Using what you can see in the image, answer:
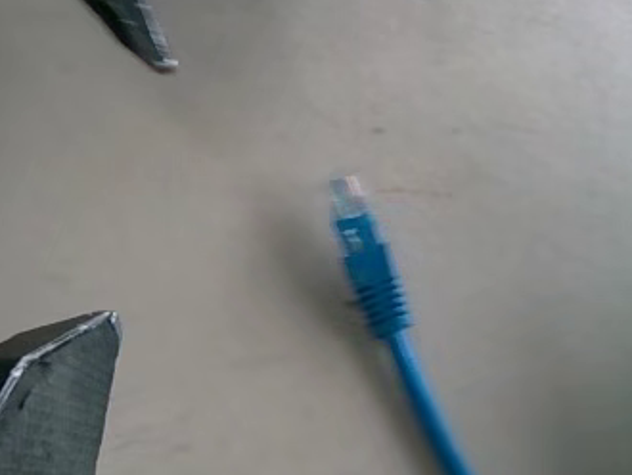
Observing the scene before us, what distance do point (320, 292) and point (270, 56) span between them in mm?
75

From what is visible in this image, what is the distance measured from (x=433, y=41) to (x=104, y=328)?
158 millimetres

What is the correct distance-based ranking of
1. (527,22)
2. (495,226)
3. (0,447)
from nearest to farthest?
(0,447) → (495,226) → (527,22)

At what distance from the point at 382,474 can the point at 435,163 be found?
0.08 m

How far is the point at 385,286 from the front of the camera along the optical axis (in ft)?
0.59

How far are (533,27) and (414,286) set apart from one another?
0.318 feet

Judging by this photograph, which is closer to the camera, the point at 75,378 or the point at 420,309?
the point at 75,378

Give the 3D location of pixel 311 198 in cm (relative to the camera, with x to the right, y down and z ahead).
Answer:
(-0.1, -1.0, 19.6)

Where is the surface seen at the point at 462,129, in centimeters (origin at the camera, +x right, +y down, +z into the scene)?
(4.1, -3.0, 21.0)

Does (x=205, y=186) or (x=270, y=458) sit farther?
(x=205, y=186)

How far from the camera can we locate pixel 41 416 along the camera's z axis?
76 mm

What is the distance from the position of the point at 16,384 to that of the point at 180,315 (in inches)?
4.23

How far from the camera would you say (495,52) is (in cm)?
22.4

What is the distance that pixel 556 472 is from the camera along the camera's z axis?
0.17 m

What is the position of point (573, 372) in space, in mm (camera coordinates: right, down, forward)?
(61, 32, 177)

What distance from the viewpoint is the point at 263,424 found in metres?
0.17

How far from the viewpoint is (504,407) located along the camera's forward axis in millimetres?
172

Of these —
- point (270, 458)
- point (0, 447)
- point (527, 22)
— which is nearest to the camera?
point (0, 447)

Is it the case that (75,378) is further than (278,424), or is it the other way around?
(278,424)

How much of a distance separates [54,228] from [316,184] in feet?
0.22

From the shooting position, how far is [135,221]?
0.19 meters

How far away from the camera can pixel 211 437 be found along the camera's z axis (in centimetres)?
16.5

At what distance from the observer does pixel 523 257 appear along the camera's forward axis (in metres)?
0.19
